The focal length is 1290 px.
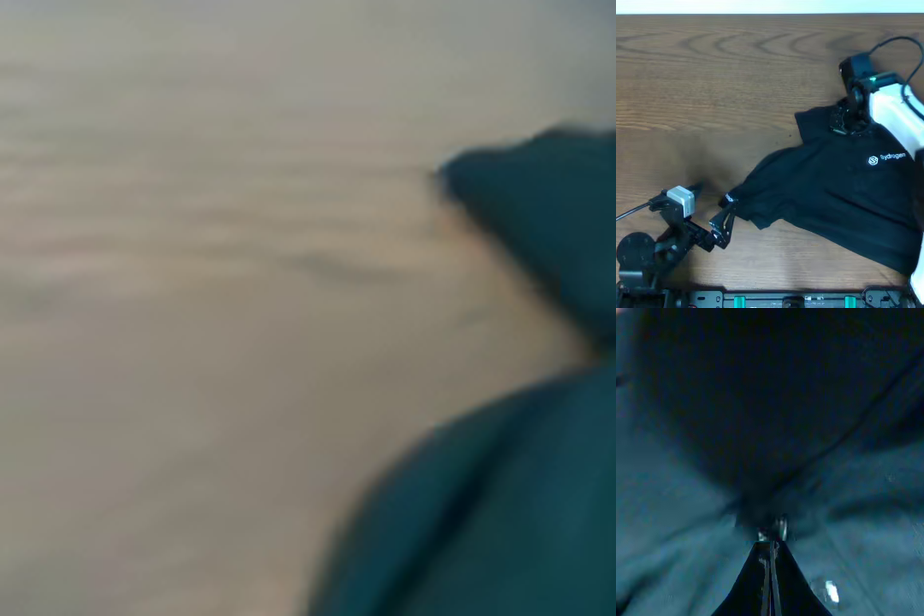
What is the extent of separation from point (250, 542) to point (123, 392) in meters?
0.051

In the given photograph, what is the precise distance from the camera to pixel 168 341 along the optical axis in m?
0.344

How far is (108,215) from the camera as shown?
37.4cm

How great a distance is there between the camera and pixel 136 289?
35.5cm

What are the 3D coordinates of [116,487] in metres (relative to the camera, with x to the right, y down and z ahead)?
(-0.041, 0.040, 0.308)

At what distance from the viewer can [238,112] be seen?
1.384ft

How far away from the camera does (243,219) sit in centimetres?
38.5

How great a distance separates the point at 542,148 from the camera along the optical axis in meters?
0.436

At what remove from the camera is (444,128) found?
1.455ft

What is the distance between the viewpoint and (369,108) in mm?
443

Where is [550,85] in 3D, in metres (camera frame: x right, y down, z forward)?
(0.093, -0.086, 0.486)

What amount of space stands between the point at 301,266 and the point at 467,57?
149 mm

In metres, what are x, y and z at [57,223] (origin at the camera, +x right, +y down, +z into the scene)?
(-0.064, -0.023, 0.366)

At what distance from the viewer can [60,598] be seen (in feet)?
0.936

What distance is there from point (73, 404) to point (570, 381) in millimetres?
133
